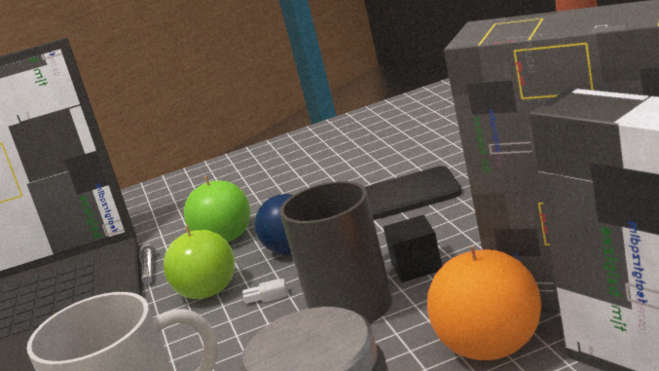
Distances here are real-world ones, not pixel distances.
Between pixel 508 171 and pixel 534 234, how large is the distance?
5.1cm

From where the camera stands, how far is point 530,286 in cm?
61.4

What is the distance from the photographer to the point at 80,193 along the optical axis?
0.93 meters

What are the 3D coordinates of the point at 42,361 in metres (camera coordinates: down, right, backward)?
(0.115, -0.187, -0.595)

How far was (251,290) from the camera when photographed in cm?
78.5

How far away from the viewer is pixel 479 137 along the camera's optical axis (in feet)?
2.06

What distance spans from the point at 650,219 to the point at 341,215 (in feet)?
0.78

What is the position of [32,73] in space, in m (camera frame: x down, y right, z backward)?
(-0.109, -0.290, -0.890)

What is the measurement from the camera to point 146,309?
0.63m

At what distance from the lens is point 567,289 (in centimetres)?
58.9

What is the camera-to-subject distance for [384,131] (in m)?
1.09

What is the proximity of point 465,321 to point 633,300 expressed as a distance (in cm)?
10.9

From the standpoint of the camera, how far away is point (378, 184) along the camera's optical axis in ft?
3.06

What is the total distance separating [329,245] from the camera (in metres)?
0.68

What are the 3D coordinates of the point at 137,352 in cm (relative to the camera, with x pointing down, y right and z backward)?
(11.1, -12.7, -60.6)
